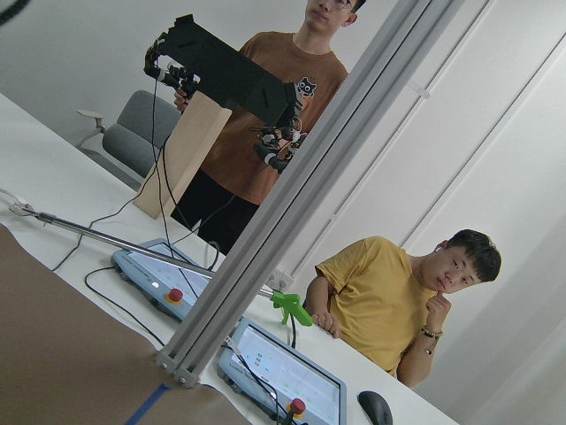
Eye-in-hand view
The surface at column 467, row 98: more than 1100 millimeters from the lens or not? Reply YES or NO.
YES

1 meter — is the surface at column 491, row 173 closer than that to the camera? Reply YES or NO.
NO

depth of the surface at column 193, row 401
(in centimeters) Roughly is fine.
56

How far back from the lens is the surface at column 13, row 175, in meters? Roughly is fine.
0.99

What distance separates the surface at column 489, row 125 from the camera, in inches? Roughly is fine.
88

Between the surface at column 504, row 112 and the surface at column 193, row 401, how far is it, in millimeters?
2268

